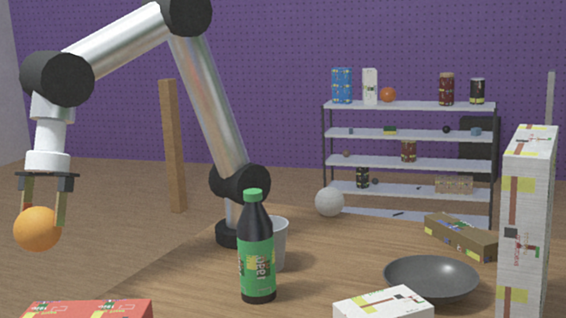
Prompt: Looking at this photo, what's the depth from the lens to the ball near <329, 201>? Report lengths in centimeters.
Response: ~132.0 cm

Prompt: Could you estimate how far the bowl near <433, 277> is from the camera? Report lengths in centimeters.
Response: ~103.3 cm

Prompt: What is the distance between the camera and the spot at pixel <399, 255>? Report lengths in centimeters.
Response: ~114.1 cm

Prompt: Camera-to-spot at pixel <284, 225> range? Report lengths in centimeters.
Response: ~111.6 cm

